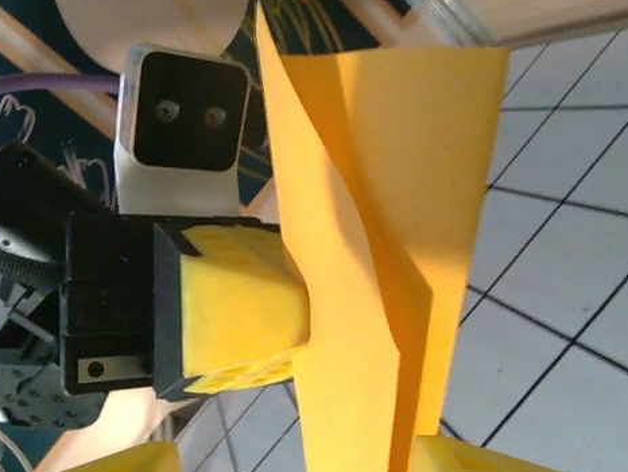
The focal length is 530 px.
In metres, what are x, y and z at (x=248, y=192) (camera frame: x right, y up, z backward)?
(-0.095, 0.063, -0.774)

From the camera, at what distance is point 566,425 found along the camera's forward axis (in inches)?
12.73

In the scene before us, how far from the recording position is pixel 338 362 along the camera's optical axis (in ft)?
0.395

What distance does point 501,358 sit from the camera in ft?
1.296

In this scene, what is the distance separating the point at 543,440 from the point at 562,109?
0.341m

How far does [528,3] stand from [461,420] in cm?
52.7

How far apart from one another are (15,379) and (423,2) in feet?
2.338

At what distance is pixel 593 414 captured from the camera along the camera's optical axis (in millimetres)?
316

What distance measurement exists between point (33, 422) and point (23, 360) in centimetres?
4.2

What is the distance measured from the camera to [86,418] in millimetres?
280

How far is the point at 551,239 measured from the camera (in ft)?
1.433

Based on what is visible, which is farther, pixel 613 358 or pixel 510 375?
pixel 510 375

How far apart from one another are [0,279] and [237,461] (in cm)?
40.2

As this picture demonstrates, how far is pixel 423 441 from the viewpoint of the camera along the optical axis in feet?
0.282

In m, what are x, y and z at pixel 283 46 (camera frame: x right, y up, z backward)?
(-0.043, 0.261, -0.750)

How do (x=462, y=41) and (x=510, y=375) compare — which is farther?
(x=462, y=41)

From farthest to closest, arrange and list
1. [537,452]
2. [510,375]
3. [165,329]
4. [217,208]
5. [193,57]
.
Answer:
[510,375]
[537,452]
[217,208]
[193,57]
[165,329]

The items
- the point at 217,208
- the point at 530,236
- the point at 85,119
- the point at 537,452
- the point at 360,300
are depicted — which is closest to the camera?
the point at 360,300

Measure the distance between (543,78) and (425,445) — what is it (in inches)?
23.73

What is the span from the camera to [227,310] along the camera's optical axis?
133mm

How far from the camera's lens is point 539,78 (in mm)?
610

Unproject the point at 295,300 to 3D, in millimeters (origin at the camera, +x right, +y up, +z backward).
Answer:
(-5, -16, -133)

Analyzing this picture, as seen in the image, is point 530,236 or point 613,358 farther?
point 530,236
